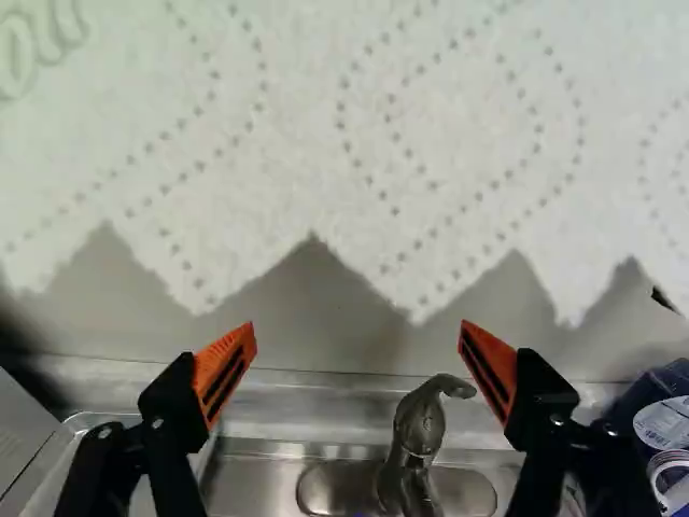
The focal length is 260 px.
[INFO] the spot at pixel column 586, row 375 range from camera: 0.383 metres
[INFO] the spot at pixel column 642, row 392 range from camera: 0.331 metres
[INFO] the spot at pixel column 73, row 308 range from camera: 0.321 metres
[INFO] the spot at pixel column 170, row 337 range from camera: 0.347 metres
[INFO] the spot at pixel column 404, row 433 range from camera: 0.245 metres
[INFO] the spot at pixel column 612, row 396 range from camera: 0.376 metres
